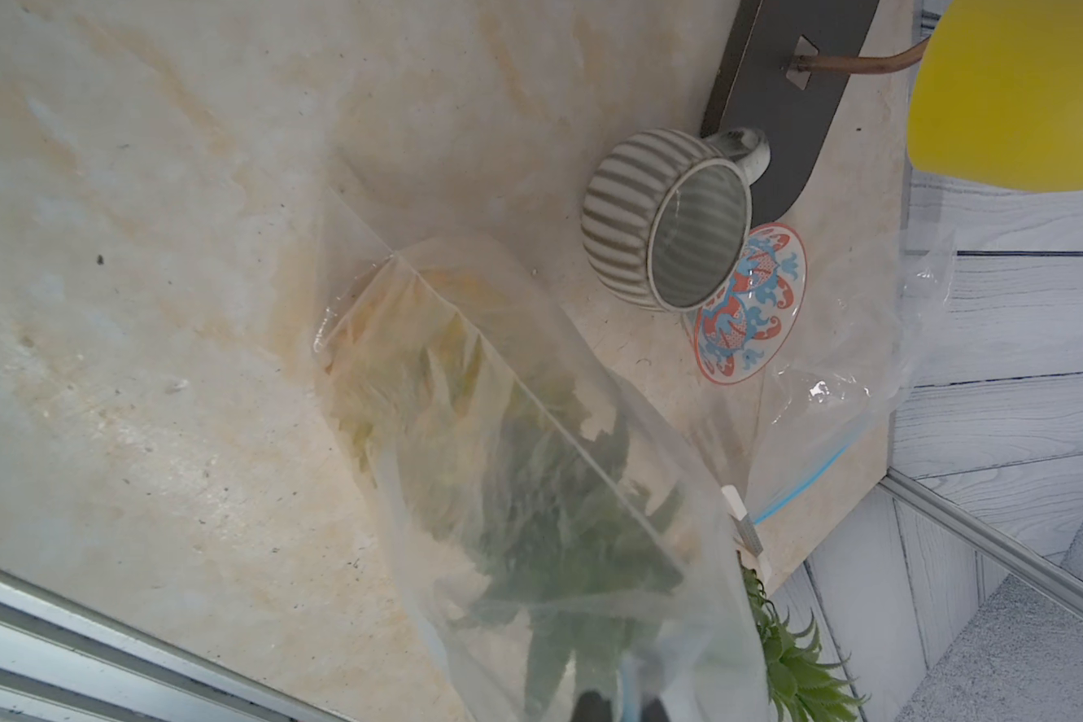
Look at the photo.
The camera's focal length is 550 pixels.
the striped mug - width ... 0.107 m
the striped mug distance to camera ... 0.353 m
